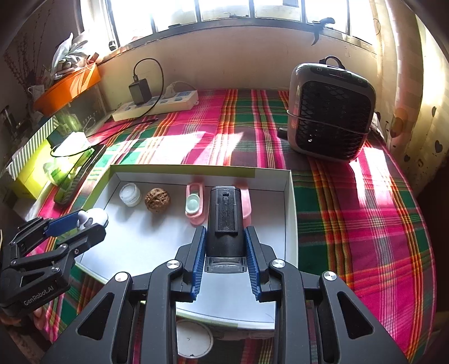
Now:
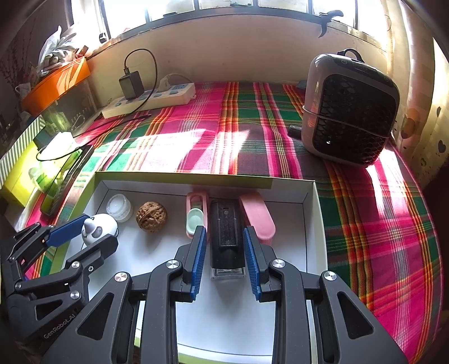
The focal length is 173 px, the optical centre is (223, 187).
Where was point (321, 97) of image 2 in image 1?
[300, 101]
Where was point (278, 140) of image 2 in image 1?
[268, 140]
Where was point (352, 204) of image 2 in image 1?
[332, 194]
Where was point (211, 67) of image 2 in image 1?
[212, 76]
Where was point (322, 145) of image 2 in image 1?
[304, 143]
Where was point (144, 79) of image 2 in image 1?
[151, 86]
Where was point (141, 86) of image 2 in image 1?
[149, 92]
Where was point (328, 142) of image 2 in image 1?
[310, 140]
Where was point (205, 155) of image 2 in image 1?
[204, 153]
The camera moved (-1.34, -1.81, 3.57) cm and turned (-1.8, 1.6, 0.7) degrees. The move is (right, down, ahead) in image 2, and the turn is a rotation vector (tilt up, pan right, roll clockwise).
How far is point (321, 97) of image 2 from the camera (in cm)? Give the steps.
Match in image 1: (300, 101)
Lens distortion: too large to triangulate
Depth by eye ≈ 13.7 cm
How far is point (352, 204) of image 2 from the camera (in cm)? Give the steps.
Match in image 1: (332, 194)
Lens distortion: too large to triangulate
Depth by eye ≈ 15.3 cm
